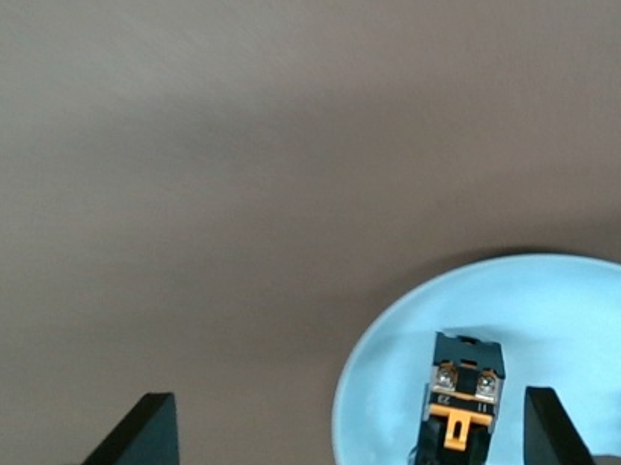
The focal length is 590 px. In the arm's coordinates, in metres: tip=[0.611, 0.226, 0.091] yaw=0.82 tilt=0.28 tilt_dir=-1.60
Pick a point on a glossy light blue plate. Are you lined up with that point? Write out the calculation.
Glossy light blue plate: at (586, 327)
Where the gripper would land: (410, 271)
Error right in the picture ~ 0.072 m
Error up in the picture ~ -0.019 m
Picture right, in the arm's axes = (cos(yaw), sin(yaw)) = (cos(0.82), sin(0.82)) = (0.682, 0.731)
Picture up, in the arm's axes = (-sin(yaw), cos(yaw)) = (-0.731, 0.682)
Move = error right * picture right + error up * picture up = 0.072 * (0.682, 0.731) + (-0.019) * (-0.731, 0.682) = (0.063, 0.040) m
Goal = tip + move = (0.611, 0.226) + (0.063, 0.040) = (0.674, 0.266) m
Distance to move = sqrt(0.063**2 + 0.040**2) = 0.075 m
Lined up (within 0.02 m)? 0.075 >= 0.02, so no
